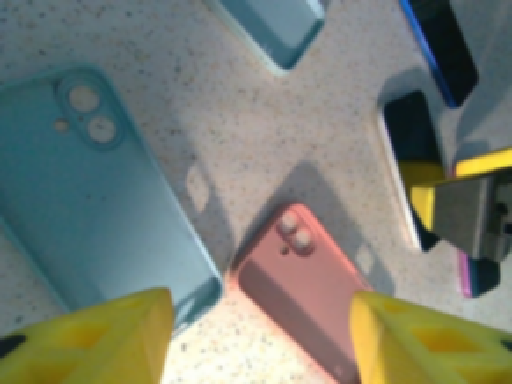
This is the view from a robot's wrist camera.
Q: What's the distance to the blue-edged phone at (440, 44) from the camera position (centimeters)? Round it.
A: About 32 cm.
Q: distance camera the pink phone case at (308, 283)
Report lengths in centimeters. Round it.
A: About 23 cm.
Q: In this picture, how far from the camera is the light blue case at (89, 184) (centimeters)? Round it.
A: About 16 cm.
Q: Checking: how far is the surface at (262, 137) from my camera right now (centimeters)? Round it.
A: About 22 cm.
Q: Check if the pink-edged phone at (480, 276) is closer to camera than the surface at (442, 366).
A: No.
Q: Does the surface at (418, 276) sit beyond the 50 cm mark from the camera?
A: No.
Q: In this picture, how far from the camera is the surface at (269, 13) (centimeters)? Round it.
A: About 23 cm.
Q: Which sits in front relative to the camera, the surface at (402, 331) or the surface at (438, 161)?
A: The surface at (402, 331).
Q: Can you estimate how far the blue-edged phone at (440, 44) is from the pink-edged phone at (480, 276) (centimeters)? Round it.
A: About 25 cm.
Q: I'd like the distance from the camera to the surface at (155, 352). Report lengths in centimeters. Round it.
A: About 8 cm.
